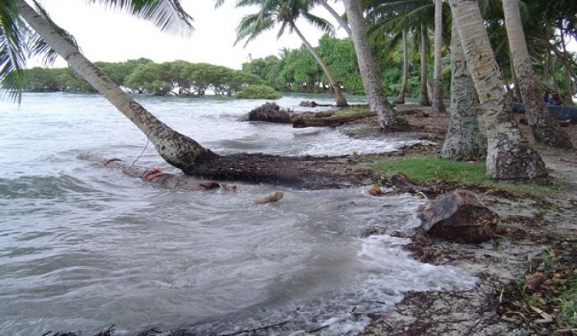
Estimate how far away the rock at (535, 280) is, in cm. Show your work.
Endpoints: (525, 279), (544, 279)
True size ≈ 13.9 cm
Size in pixels = 544 - 525 = 19 px
Focal length ≈ 390 px
Depth = focal length · true size / size in pixels = 390 · 13.9 / 19 = 285.3 cm
